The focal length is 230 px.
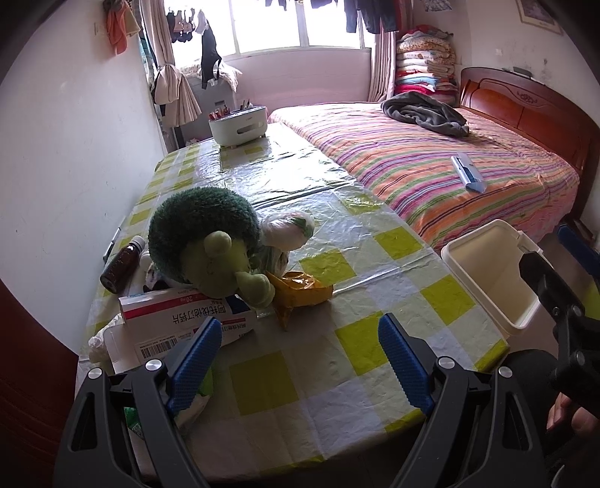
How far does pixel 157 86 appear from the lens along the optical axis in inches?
40.64

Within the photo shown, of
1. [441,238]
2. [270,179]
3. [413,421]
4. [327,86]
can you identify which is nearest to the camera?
[413,421]

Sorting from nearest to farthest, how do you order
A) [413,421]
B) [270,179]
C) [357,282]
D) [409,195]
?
1. [413,421]
2. [357,282]
3. [409,195]
4. [270,179]

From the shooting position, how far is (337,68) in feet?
6.909

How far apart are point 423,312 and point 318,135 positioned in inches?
29.65

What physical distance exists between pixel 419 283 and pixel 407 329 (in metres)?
0.068

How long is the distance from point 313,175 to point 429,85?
2.413 m

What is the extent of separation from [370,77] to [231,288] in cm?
322.7

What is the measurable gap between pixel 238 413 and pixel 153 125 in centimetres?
164.8

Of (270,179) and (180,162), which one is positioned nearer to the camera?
(270,179)

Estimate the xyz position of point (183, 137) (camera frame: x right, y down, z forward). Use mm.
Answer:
(-1085, -1095, 1747)

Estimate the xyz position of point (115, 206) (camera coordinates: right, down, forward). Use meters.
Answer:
(-0.717, -0.190, 0.669)

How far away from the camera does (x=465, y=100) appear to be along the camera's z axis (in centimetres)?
152.8

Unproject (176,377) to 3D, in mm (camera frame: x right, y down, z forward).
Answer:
(-46, 46, 68)

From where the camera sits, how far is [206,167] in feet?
2.082

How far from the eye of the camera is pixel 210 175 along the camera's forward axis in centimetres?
57.9

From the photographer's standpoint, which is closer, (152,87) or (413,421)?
(413,421)

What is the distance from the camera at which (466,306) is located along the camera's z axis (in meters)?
0.218

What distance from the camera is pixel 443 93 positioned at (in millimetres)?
1676

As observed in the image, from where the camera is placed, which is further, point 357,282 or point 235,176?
point 235,176

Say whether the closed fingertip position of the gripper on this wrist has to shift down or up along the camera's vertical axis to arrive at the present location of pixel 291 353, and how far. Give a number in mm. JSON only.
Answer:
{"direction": "down", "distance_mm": 62}

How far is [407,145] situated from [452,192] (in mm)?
286

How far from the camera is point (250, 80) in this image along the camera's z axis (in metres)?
1.991

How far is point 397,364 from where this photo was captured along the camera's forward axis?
9.0 cm

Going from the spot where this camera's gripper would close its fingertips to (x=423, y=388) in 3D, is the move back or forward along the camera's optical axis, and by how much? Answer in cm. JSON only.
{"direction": "back", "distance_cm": 6.6}

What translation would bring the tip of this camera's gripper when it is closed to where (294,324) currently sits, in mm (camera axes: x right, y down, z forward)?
(-6, 39, 105)

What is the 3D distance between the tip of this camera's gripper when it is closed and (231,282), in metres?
0.083
